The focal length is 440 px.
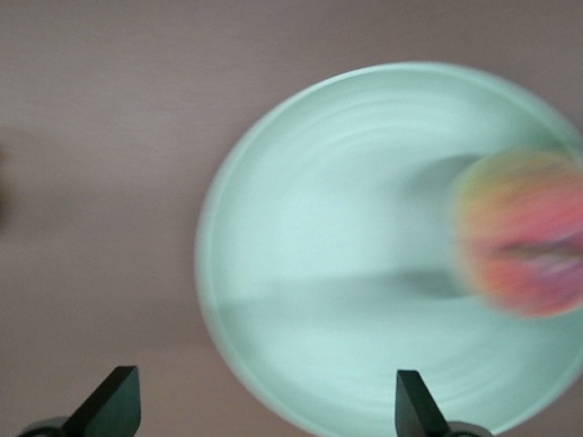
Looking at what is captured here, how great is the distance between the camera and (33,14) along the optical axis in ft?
0.903

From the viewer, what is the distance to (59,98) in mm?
284

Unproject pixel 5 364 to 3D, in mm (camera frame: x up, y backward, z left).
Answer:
(-111, -333, 218)

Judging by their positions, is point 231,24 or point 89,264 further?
point 89,264

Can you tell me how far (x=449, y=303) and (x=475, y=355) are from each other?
1.48 inches

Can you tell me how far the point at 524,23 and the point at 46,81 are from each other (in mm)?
290

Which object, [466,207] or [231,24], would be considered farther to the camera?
[231,24]

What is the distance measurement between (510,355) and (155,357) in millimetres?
237

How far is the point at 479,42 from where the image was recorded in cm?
23.8

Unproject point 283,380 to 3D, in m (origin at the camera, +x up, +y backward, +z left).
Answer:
(-0.105, -0.284, 0.005)

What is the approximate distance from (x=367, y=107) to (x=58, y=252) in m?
0.232

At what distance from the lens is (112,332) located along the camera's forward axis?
0.313 m

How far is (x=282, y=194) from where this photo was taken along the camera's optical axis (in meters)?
0.267

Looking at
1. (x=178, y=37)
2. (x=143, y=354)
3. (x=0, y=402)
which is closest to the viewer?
(x=178, y=37)

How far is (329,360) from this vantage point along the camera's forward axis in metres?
0.286

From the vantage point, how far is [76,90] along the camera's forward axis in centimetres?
28.1

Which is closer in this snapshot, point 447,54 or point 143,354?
point 447,54

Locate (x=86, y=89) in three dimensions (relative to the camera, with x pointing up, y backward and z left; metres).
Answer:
(0.082, -0.280, 0.131)

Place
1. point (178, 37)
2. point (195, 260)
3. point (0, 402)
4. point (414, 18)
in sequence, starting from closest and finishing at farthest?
point (414, 18) → point (178, 37) → point (195, 260) → point (0, 402)

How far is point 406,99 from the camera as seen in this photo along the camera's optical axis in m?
0.242

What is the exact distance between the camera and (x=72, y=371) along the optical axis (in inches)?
12.79

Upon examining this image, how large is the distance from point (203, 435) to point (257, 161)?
0.681 ft

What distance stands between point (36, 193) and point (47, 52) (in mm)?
93
